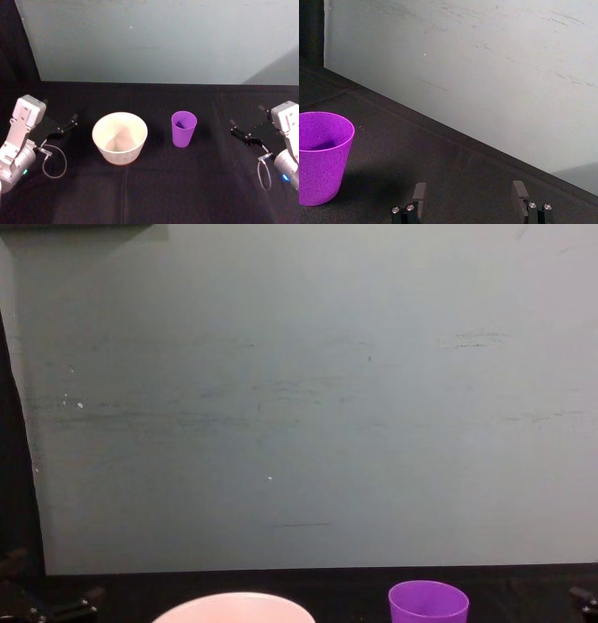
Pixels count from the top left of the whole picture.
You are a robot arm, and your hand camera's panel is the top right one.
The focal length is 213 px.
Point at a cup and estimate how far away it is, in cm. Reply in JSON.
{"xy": [315, 159], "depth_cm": 19.4}
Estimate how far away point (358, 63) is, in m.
0.827
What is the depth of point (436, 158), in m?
0.352
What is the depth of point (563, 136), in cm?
67.5
